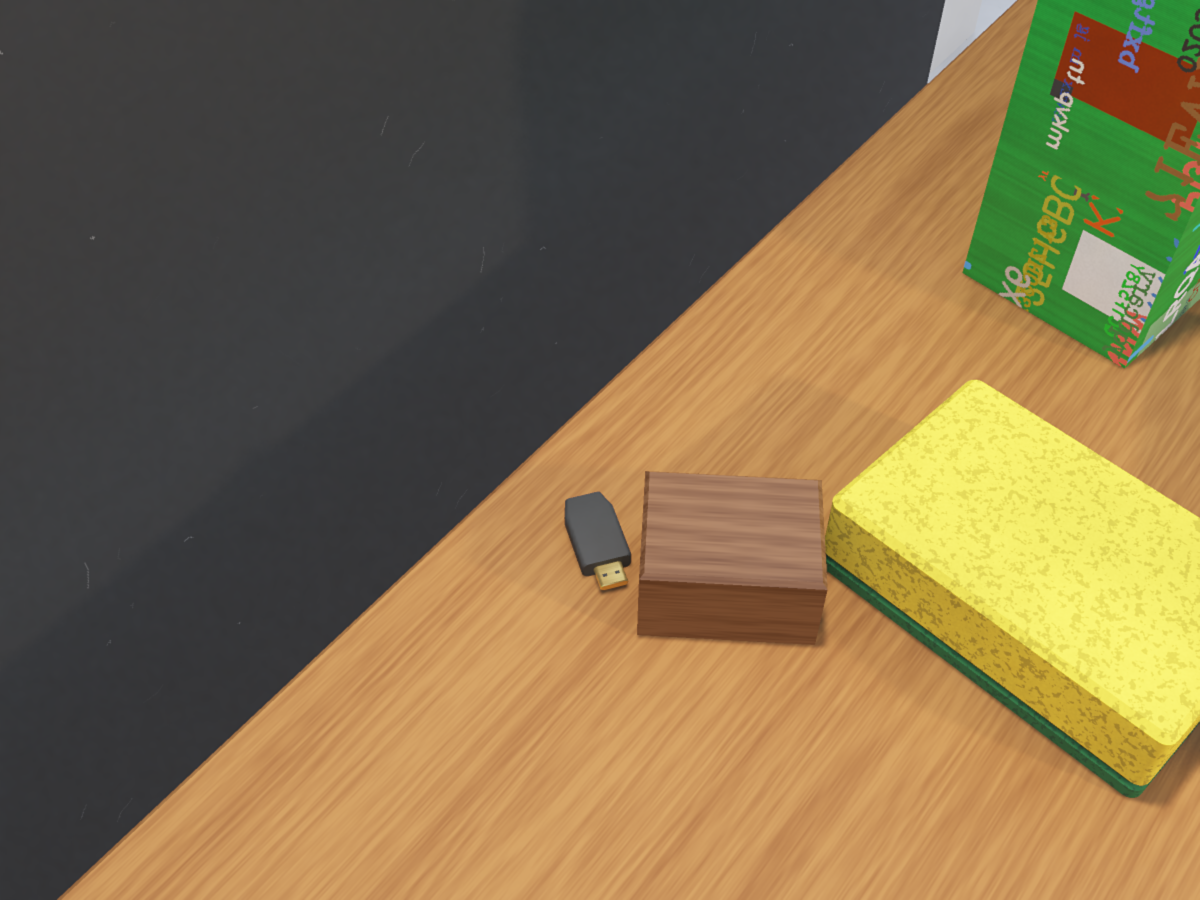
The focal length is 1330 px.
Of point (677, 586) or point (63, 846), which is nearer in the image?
point (677, 586)

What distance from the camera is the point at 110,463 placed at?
41.9cm

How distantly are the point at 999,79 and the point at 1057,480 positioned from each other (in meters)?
0.24

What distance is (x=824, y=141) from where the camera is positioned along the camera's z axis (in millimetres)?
765

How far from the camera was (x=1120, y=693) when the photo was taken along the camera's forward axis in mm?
319

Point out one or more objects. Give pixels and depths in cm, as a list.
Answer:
- plug (597, 539): 37.9 cm
- sponge (1034, 578): 34.0 cm

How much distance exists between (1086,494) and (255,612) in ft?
1.05

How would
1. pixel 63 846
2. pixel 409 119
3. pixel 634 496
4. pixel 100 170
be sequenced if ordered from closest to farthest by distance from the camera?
1. pixel 100 170
2. pixel 634 496
3. pixel 409 119
4. pixel 63 846

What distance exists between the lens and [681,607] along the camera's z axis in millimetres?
352

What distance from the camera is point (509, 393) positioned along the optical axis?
0.61 meters

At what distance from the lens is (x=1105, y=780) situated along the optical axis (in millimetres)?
336

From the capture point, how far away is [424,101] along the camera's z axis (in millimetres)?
458

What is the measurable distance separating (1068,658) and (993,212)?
0.17 metres

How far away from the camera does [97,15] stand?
337 millimetres

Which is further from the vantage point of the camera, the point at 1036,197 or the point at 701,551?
the point at 1036,197

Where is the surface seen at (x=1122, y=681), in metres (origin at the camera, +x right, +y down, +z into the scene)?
(0.126, 0.056, 0.321)

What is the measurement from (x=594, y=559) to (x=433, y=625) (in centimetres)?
4.8

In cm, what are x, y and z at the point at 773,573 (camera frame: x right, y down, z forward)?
(4.5, 3.2, 34.3)
